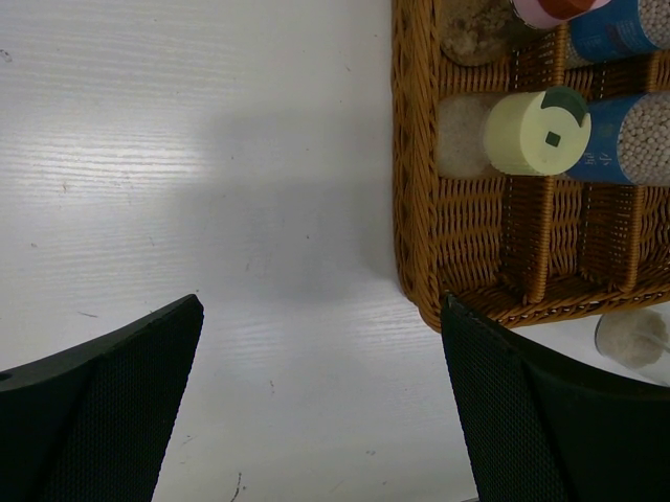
(1) Need depth of pixel (557, 470) from the camera.
Solution: Roughly 69 mm from the viewpoint.
(2) How far is pixel (184, 95) located from pixel (565, 438)?
Solution: 284 mm
(3) Checking: how far is pixel (565, 438) from my camera right now?
Solution: Depth: 65 mm.
(4) Out of pixel (601, 354) and pixel (497, 106), which one is the farther away?
Solution: Pixel (601, 354) is further away.
(5) Pixel (347, 254) and pixel (184, 95): which of them is farther from the lens?
Solution: Pixel (347, 254) is further away.
